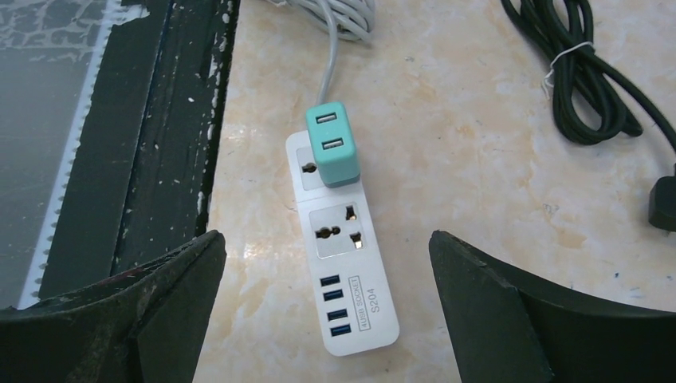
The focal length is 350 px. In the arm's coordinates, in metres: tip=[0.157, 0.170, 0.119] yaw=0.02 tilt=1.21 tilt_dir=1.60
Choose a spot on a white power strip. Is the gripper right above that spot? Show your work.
White power strip: pixel (353, 298)
Spot straight below the gripper: (335, 266)
Offset right in the picture ≈ 0.012 m
Offset up in the picture ≈ -0.020 m
Picture right, in the arm's axes = (cos(yaw), sin(yaw)) = (cos(0.02), sin(0.02)) = (1.000, 0.020)
Picture up, in the arm's axes = (-sin(yaw), cos(yaw)) = (-0.020, 1.000)
Move = offset right · picture right + offset up · picture up = 0.012 · (1.000, 0.020) + (-0.020) · (-0.020, 1.000) = (0.012, -0.020) m
Target = tip + move = (0.157, 0.170) + (0.012, -0.020) = (0.169, 0.150) m
Distance to move = √(0.012² + (-0.020)²) = 0.023 m
Lined up (within 0.02 m)? 0.023 ≥ 0.02, so no
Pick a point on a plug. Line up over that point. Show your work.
Plug: pixel (329, 131)
Spot straight below the gripper: (335, 266)
Offset right in the picture ≈ -0.003 m
Offset up in the picture ≈ 0.074 m
Picture right, in the arm's axes = (cos(yaw), sin(yaw)) = (cos(0.02), sin(0.02)) = (1.000, 0.020)
Picture up, in the arm's axes = (-sin(yaw), cos(yaw)) = (-0.020, 1.000)
Move = offset right · picture right + offset up · picture up = -0.003 · (1.000, 0.020) + 0.074 · (-0.020, 1.000) = (-0.004, 0.074) m
Target = tip + move = (0.157, 0.170) + (-0.004, 0.074) = (0.153, 0.244) m
Distance to move = √((-0.004)² + 0.074²) = 0.074 m
Lined up already (within 0.02 m)? 0.074 ≥ 0.02, so no
